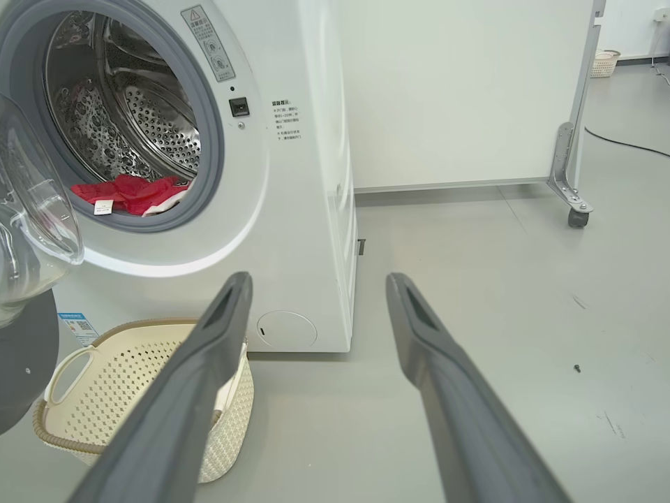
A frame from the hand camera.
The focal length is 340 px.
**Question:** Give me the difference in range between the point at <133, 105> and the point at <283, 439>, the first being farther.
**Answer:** 0.158 m

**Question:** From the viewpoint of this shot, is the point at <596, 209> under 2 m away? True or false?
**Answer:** true

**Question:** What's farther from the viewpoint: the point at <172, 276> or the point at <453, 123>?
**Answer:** the point at <453, 123>

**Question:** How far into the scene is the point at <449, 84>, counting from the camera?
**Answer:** 0.840 m

